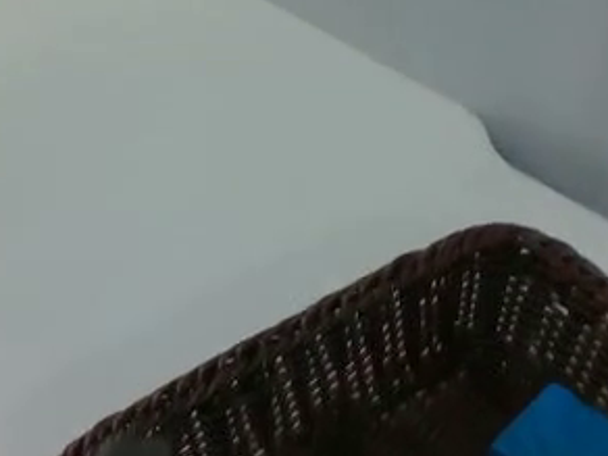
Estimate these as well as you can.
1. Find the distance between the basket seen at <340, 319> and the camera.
About 60.1 centimeters.
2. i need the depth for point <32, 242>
71.2 centimeters.
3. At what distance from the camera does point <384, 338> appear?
62.7 centimeters or so.
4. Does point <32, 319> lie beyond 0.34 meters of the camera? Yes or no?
Yes.
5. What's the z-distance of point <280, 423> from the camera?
Roughly 59.7 centimeters from the viewpoint.
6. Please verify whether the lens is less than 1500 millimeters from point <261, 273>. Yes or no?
Yes.
